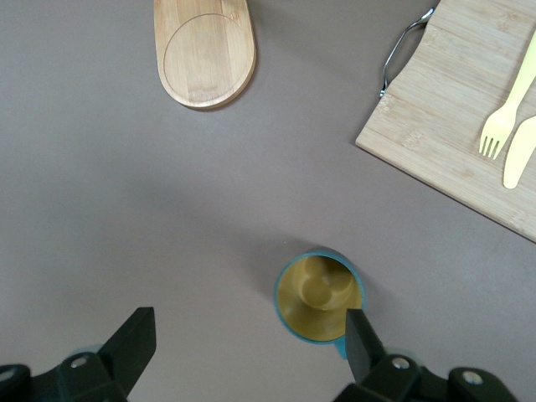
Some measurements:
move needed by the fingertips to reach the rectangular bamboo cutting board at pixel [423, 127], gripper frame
17.9 centimeters to the right, 13.0 centimeters up, 20.6 centimeters forward.

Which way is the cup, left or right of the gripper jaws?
Right.

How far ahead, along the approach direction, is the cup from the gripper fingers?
About 21.4 centimeters.

